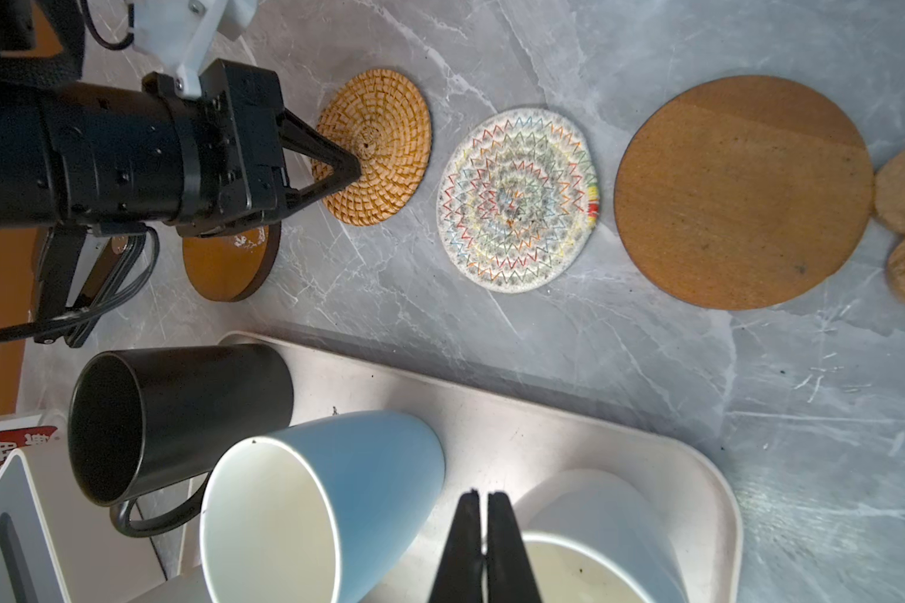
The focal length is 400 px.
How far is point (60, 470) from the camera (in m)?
0.352
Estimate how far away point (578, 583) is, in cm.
21.3
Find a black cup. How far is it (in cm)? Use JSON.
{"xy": [215, 391], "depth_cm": 25.4}
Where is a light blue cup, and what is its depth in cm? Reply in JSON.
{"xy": [380, 453], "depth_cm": 19.6}
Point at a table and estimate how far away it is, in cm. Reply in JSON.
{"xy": [795, 7], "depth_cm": 19.9}
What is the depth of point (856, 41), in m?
0.188
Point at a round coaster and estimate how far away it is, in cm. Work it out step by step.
Pixel: (742, 190)
Opposite edges: (713, 81), (774, 304)
Size in pixels = sqrt((774 - 713)**2 + (304 - 81)**2) = 231 px
Actual size ~ 10.8 cm
Distance = focal length * actual size / size in pixels = 400 * 10.8 / 231 = 18.7 cm
